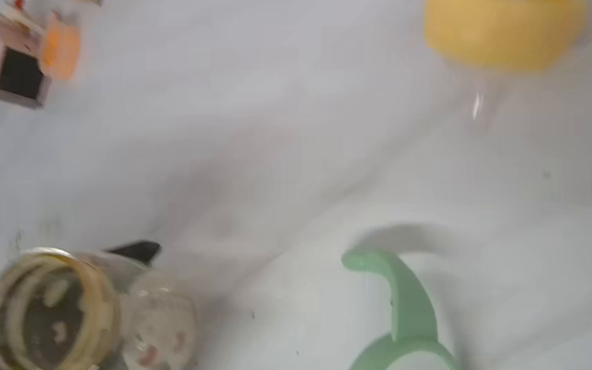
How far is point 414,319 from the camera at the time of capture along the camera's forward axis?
206 millimetres

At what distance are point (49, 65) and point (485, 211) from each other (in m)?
0.479

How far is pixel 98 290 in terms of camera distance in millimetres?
208

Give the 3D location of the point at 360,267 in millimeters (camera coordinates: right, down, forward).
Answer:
(35, 43, 247)

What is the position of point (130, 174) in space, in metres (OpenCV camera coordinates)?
(-0.151, -0.007, 0.430)

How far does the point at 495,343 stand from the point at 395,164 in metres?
0.102

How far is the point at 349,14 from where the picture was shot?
11.70 inches

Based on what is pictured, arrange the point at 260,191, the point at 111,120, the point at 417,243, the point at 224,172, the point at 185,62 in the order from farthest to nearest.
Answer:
the point at 111,120 → the point at 185,62 → the point at 224,172 → the point at 260,191 → the point at 417,243

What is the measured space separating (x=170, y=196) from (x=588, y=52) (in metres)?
0.299

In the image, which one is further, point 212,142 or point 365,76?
point 212,142

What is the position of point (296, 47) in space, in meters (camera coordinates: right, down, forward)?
(0.001, -0.083, 0.321)

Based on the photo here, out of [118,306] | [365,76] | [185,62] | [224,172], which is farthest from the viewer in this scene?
[185,62]

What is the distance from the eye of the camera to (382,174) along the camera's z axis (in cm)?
26.2

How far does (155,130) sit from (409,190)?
25.0 centimetres

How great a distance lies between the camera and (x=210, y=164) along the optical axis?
360 millimetres

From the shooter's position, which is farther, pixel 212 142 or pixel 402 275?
pixel 212 142

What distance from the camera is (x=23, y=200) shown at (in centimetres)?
57.5

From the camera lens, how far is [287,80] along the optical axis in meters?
0.322

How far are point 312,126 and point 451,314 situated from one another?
0.139 m

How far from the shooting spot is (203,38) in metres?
0.388

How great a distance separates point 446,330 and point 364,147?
0.107 metres

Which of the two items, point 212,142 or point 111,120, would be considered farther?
point 111,120

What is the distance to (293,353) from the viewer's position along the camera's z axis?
28.2 centimetres
